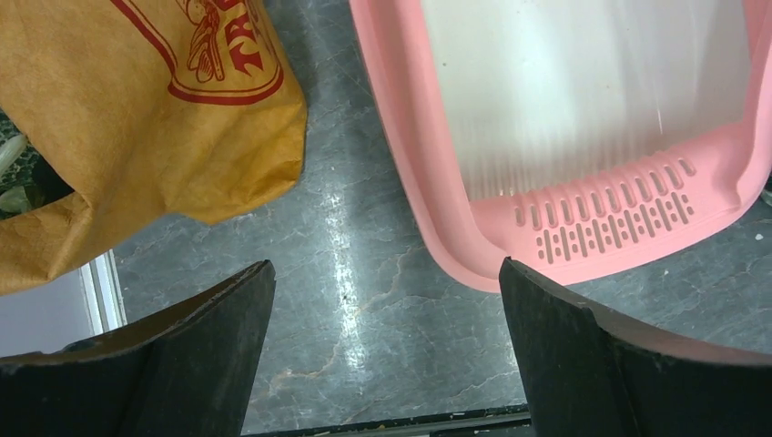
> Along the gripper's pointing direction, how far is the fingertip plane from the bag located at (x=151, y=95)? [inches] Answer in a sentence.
Moving straight along its axis, the tool tip reaches the level of the bag located at (x=151, y=95) after 3.2 inches.
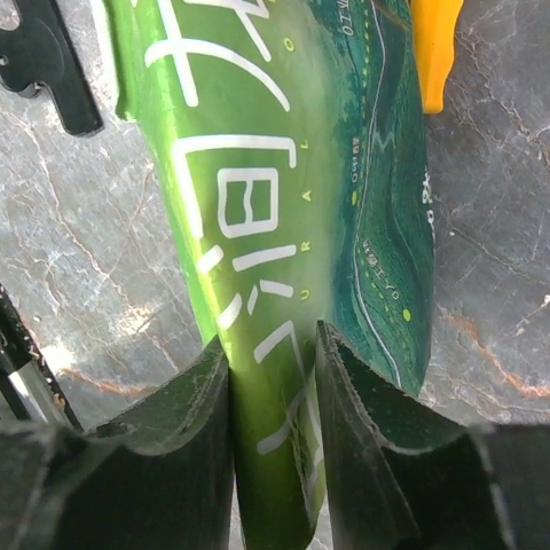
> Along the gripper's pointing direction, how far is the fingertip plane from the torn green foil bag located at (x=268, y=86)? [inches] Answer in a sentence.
Moving straight along its axis, the tool tip reaches the level of the torn green foil bag located at (x=268, y=86) after 1.2 inches.
